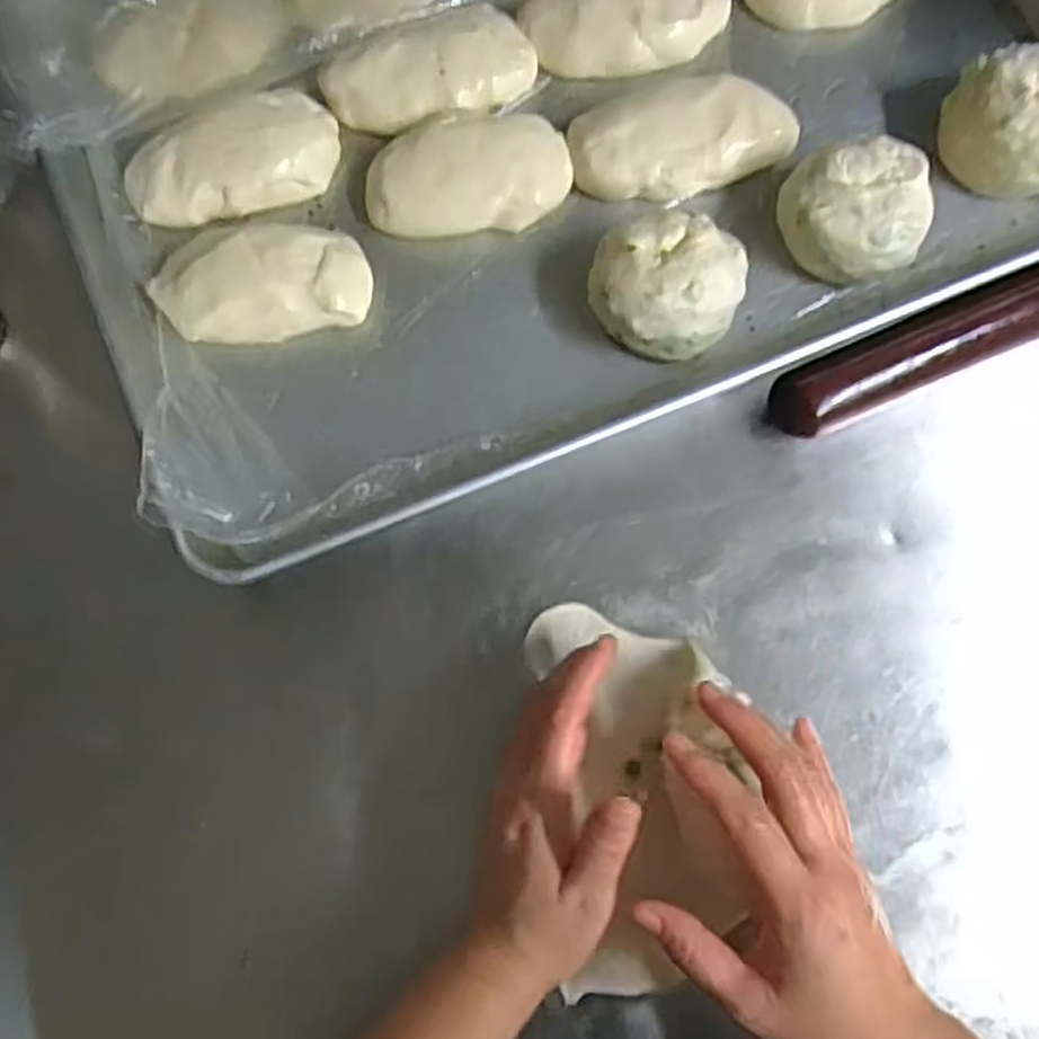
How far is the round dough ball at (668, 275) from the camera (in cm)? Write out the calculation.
Opposite edges: (587, 282), (747, 282)
True size ≈ 8.8 cm
Size in pixels = 747 - 587 = 160 px
Focal length ≈ 900 px
Distance = focal length * true size / size in pixels = 900 * 8.8 / 160 = 49.5 cm
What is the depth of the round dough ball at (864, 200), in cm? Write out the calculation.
Opposite edges: (775, 209), (934, 209)
True size ≈ 8.9 cm
Size in pixels = 934 - 775 = 159 px
Distance = focal length * true size / size in pixels = 900 * 8.9 / 159 = 50.4 cm
